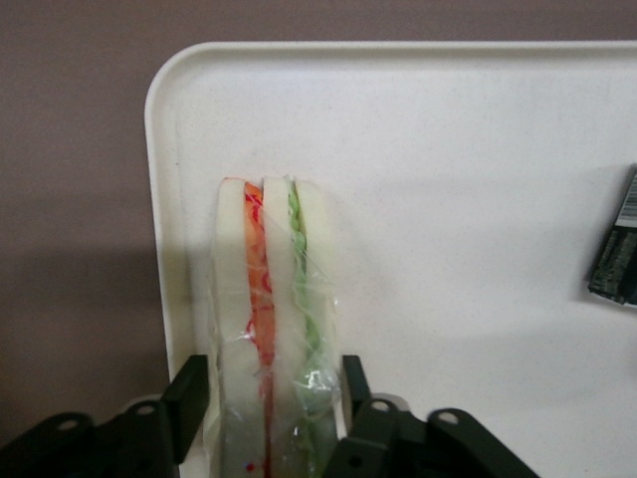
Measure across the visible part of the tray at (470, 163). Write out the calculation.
Physical size ≈ 18.4 cm
Opposite edges: (391, 43), (391, 392)
Size in pixels = 392 − 43 = 349 px
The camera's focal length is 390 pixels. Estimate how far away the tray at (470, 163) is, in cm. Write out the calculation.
Distance = focal length × physical size ÷ size in pixels = 390 × 18.4 ÷ 349 = 20.6 cm
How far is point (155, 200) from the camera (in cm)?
18.4
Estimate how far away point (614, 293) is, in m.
0.197
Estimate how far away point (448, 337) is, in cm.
21.4
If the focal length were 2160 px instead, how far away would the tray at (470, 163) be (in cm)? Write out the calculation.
Distance = focal length × physical size ÷ size in pixels = 2160 × 18.4 ÷ 349 = 113.9 cm
